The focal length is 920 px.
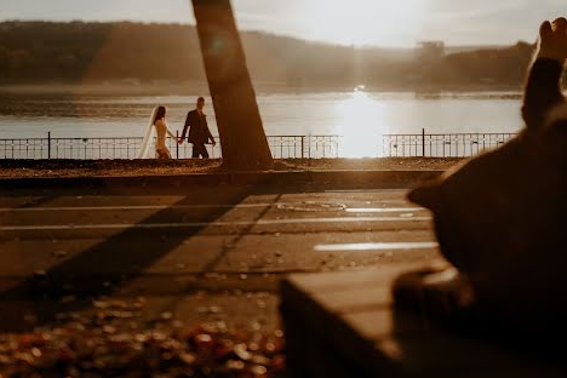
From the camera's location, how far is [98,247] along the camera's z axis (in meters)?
10.5

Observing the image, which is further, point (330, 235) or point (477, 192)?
point (330, 235)

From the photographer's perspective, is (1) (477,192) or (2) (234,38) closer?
(1) (477,192)

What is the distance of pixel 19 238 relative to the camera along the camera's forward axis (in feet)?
36.9

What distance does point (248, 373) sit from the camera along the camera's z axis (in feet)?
18.7

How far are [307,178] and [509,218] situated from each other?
49.3 feet

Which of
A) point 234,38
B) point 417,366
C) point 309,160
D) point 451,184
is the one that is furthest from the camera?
point 309,160

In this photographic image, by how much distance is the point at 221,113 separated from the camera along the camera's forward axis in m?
20.0

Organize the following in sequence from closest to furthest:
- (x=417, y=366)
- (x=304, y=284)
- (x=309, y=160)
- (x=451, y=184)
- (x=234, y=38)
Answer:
(x=417, y=366)
(x=451, y=184)
(x=304, y=284)
(x=234, y=38)
(x=309, y=160)

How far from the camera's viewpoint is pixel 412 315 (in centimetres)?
368

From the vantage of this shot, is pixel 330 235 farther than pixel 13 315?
Yes

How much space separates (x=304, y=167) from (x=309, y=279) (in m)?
16.8

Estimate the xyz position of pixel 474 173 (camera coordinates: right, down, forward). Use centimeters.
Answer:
(72, -6, 347)

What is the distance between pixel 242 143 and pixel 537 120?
16418mm

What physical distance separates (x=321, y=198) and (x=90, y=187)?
475cm

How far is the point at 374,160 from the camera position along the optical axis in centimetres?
2384

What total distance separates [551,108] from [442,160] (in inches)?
789

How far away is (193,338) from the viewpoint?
6.42 metres

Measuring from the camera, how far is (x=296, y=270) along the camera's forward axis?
9096 millimetres

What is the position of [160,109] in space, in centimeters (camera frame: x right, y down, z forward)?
(-342, -221, 2562)

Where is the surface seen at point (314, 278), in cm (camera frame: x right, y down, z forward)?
(15, 42, 441)

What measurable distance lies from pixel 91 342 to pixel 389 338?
3.62 meters

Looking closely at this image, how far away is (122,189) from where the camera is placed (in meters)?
17.1
